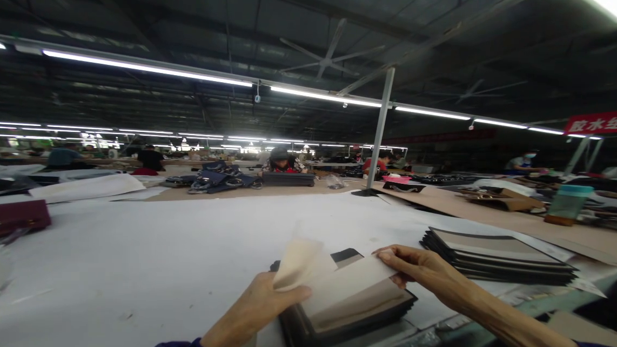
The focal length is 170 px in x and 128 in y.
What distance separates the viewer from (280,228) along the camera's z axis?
57.9 cm

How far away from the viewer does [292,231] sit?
0.56 m

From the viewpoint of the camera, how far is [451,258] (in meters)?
0.41

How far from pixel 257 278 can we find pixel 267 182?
4.045 feet

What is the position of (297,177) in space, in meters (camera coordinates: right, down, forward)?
(-0.104, 0.057, 1.503)

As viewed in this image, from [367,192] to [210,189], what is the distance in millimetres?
1066

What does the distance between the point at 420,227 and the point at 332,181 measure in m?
0.87

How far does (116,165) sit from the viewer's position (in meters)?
3.85

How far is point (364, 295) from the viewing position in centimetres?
22.8

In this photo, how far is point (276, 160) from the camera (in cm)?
159.9

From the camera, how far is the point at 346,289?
0.22 meters

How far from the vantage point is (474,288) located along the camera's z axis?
19.6 centimetres

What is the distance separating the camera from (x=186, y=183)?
120.5 cm

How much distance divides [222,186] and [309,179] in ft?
2.42

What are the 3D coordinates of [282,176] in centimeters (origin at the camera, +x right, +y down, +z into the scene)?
(-23.6, 4.7, 147.1)

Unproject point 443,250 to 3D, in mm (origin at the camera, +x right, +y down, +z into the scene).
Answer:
(347, 266, 451)
